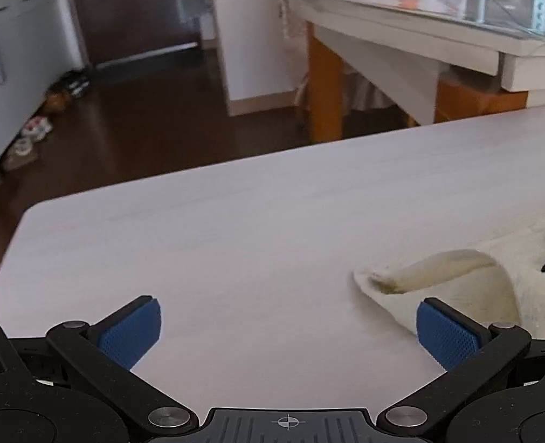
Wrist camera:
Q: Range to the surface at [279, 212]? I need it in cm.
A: 29 cm.
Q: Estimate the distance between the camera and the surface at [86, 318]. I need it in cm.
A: 23 cm.
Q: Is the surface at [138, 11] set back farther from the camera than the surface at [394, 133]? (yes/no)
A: Yes.
